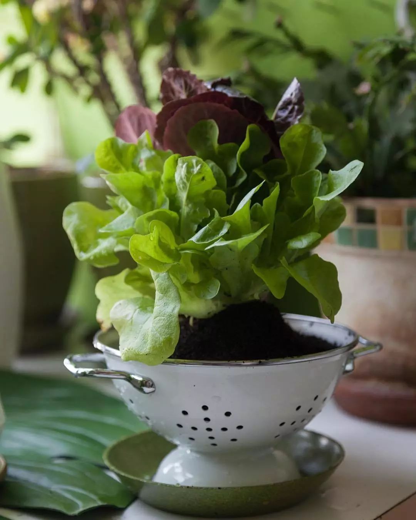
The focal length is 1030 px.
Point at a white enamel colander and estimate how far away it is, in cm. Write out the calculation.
Location: (227, 403)
Edges: (74, 374), (378, 348)
Size in the image = √((378 - 74)² + (374 - 348)²) = 305 px
True size ≈ 27.3 cm
Distance from the camera = focal length × true size / size in the image = 1030 × 27.3 / 305 = 92.2 cm
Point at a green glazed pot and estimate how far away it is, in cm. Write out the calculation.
Location: (44, 252)
Edges: (44, 169), (45, 347)
Size in the image = √((45 - 44)² + (347 - 169)²) = 178 px
True size ≈ 27.1 cm
Distance from the camera = focal length × true size / size in the image = 1030 × 27.1 / 178 = 156.8 cm
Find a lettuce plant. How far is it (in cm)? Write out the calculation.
Location: (207, 224)
Edges: (96, 285), (359, 162)
Size in the image = √((359 - 96)² + (285 - 162)²) = 290 px
True size ≈ 25.6 cm
Distance from the camera = focal length × true size / size in the image = 1030 × 25.6 / 290 = 90.9 cm
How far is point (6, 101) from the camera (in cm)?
206.3
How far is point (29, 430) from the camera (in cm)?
115.4
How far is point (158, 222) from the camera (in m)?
0.87
